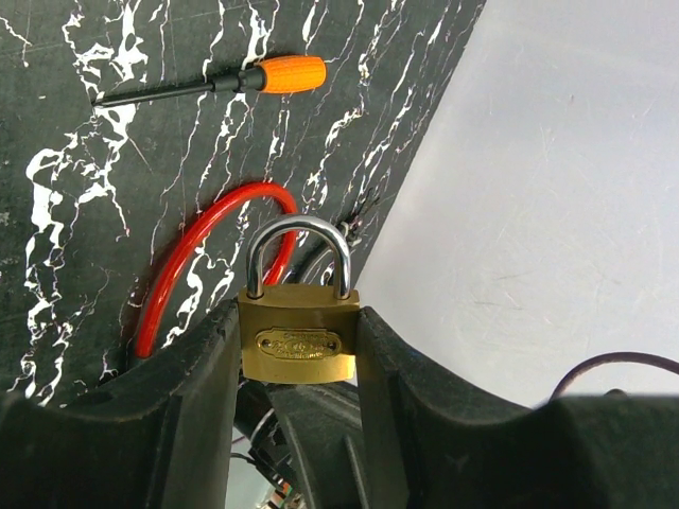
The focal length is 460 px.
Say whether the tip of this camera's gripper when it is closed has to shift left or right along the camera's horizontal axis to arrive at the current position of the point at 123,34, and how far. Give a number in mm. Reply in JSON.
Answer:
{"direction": "left", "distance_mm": 105}

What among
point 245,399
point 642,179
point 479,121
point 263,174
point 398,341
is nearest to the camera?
point 398,341

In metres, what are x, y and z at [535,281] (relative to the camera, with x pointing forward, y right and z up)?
(0.660, 0.271, -0.038)

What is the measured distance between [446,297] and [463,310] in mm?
31

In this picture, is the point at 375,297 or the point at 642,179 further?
the point at 375,297

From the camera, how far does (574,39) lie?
612mm

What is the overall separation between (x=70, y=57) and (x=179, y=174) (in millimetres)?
112

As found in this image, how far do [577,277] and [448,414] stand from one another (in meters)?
0.648

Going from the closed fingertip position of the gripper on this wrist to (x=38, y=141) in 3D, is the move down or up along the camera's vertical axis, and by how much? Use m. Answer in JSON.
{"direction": "up", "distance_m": 0.080}

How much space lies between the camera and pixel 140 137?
0.934 ft

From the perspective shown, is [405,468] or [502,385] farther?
[502,385]

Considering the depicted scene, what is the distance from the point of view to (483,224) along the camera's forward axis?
68.2 cm

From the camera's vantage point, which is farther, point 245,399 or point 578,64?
point 578,64

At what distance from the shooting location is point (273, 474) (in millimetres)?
488

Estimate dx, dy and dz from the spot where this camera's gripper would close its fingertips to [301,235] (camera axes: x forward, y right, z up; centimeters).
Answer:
(38.2, -3.1, 4.0)

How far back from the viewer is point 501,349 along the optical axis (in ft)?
2.262

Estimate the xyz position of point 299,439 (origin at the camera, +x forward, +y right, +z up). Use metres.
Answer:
(0.184, -0.016, -0.075)

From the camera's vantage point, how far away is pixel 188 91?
11.57 inches

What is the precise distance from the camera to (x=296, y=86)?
0.352 m

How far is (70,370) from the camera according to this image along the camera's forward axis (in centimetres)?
33.1

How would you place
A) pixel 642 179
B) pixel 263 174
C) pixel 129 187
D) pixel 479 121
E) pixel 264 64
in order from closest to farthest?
pixel 129 187 < pixel 264 64 < pixel 263 174 < pixel 642 179 < pixel 479 121

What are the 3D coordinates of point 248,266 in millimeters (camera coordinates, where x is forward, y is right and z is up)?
(138, -28, -4)

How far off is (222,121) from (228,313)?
0.245 meters

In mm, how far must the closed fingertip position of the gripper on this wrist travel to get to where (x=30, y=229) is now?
199

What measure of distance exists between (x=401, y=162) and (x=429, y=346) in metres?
0.292

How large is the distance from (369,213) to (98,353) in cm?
41.1

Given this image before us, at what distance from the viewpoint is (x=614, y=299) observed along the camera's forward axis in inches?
24.40
